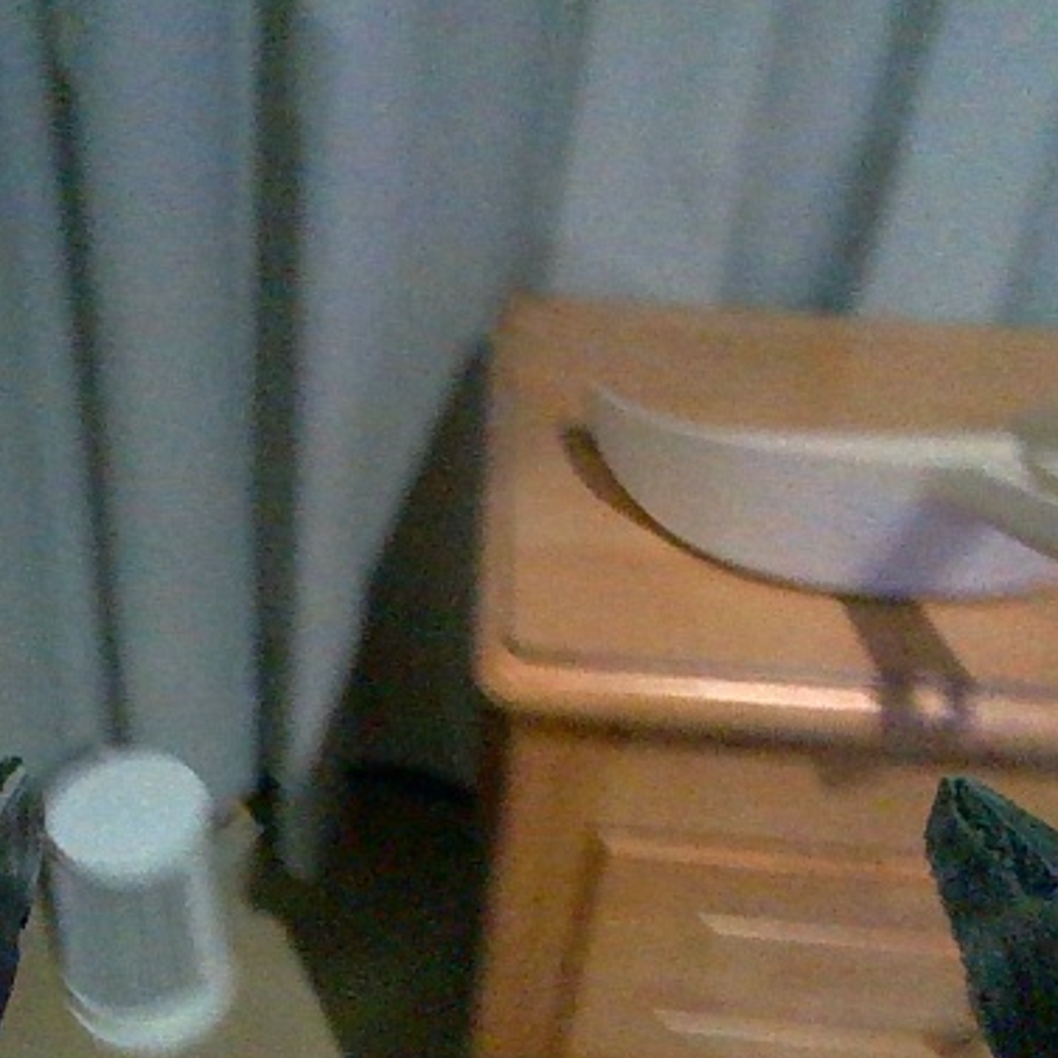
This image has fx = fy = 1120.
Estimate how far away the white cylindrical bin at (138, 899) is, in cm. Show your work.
True span ≈ 22.3 cm
Edges: (111, 750), (169, 1053)
Span in pixels = √((169 - 111)² + (1053 - 750)²) = 309 px
Distance = focal length · true span / span in pixels = 1120 · 22.3 / 309 = 80.8 cm
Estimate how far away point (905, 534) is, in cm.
41.7
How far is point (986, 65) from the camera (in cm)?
62.5
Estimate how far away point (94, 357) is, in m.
0.730
